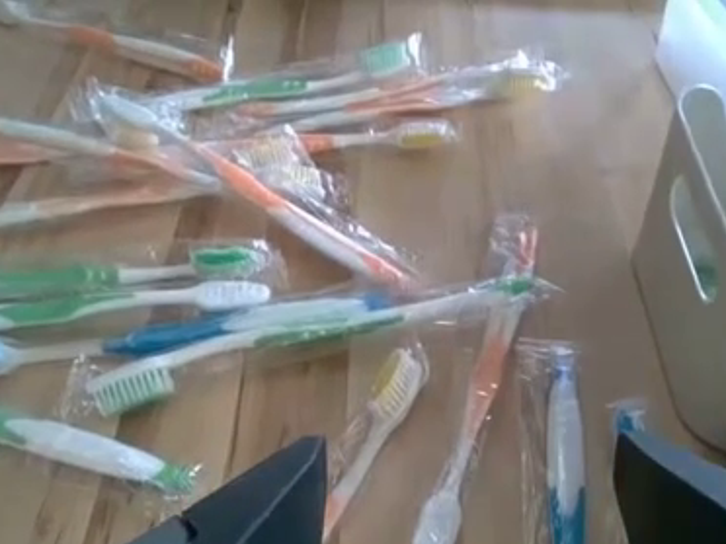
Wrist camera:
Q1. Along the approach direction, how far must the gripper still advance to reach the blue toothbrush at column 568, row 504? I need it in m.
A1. Still 0.098 m.

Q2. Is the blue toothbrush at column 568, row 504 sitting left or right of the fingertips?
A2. Right.

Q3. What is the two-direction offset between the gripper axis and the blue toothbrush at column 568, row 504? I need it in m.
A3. The gripper should go 0.042 m right and 0.077 m down.

